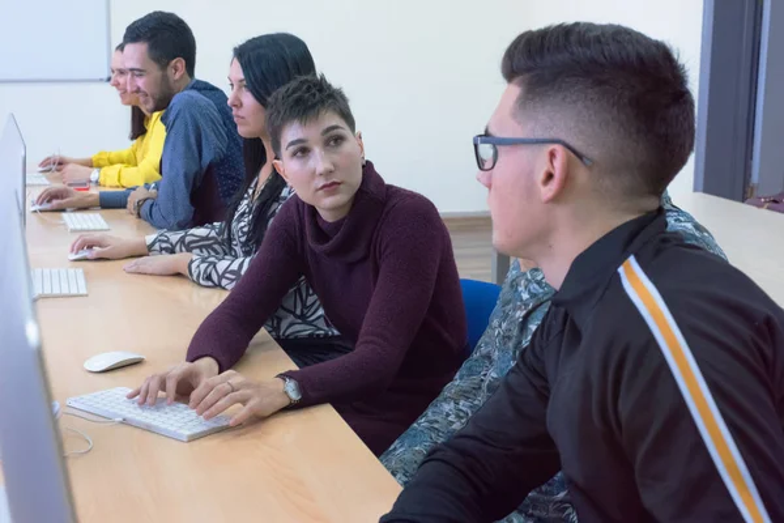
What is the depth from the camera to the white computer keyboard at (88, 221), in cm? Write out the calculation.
Opposite edges: (64, 222), (105, 220)
True size across the view ≈ 13.4 cm
Size in the image = √((105 - 64)² + (222 - 220)²) = 41 px
Focal length ≈ 900 px
Depth = focal length · true size / size in the image = 900 · 13.4 / 41 = 294.1 cm
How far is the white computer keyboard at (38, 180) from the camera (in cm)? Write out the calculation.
Opposite edges: (26, 183), (50, 182)
True size across the view ≈ 10.4 cm
Size in the image = √((50 - 26)² + (183 - 182)²) = 24 px
Depth = focal length · true size / size in the image = 900 · 10.4 / 24 = 390.0 cm
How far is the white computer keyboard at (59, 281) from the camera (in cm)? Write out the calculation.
Opposite edges: (32, 283), (86, 280)
True size across the view ≈ 12.9 cm
Size in the image = √((86 - 32)² + (283 - 280)²) = 54 px
Depth = focal length · true size / size in the image = 900 · 12.9 / 54 = 215.0 cm
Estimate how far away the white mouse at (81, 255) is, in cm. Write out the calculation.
Opposite edges: (68, 258), (91, 252)
True size across the view ≈ 6.6 cm
Size in the image = √((91 - 68)² + (258 - 252)²) = 24 px
Depth = focal length · true size / size in the image = 900 · 6.6 / 24 = 247.5 cm
